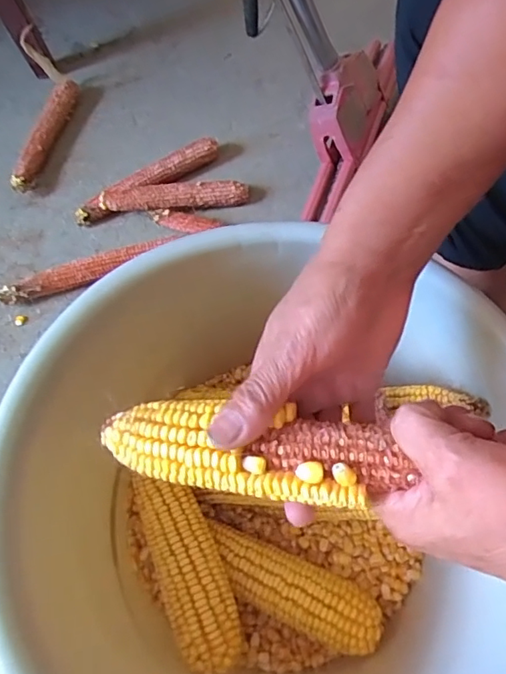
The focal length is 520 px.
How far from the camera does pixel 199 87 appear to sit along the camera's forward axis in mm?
842

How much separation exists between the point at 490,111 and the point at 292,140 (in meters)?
0.61

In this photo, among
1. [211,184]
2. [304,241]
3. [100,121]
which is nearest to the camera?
[304,241]

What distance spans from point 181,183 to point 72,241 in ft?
0.58

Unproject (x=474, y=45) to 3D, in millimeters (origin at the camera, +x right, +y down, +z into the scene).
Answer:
(104, -137, 234)

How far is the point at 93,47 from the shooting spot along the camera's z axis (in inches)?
34.31

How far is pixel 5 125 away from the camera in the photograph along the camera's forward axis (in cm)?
78.8

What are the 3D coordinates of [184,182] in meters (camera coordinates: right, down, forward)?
(-0.098, -0.223, 0.741)

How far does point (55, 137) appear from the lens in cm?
78.5

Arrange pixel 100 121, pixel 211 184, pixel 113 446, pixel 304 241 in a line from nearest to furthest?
pixel 113 446 < pixel 304 241 < pixel 211 184 < pixel 100 121

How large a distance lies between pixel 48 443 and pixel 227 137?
2.036 feet

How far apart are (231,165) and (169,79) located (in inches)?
7.86

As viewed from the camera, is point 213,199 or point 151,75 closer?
point 213,199

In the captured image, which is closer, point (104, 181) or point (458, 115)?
point (458, 115)

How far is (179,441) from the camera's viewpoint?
0.893 ft

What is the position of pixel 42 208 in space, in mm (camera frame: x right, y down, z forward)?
(-305, -187, 756)

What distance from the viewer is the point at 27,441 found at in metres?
0.34

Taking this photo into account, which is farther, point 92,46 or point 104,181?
point 92,46

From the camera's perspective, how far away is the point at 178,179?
0.76 meters

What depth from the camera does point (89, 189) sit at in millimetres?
784

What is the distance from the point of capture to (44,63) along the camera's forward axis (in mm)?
786

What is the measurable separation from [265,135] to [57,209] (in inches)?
13.39

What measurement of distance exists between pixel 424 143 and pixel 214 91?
68.6 cm
